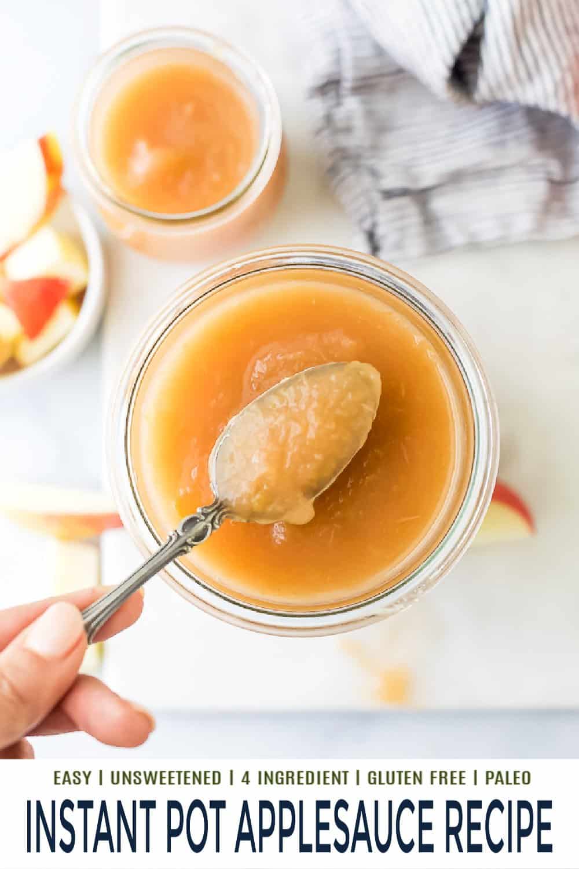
> the depth at the applesauce in jar @ 370,486?
A. 40 cm B. 26 cm
A. 40 cm
> depth of the glass jar @ 457,509
A. 70 cm B. 40 cm
B. 40 cm
> Range to pixel 7,669?
A. 109 cm B. 53 cm C. 76 cm D. 37 cm
D. 37 cm
> The metal spoon @ 213,511 from the glass jar @ 457,509, distance?
A. 4 cm B. 7 cm
B. 7 cm
> How far into the scene is the spoon handle @ 154,563, counting from the camera?
A. 38 cm B. 18 cm C. 8 cm
A. 38 cm
> Does pixel 393,147 appear closer to the camera than the metal spoon in this picture?
A. No B. Yes
A. No
> Would you say pixel 208,137 lies more than 80 cm from where the camera is?
A. No B. Yes
A. No
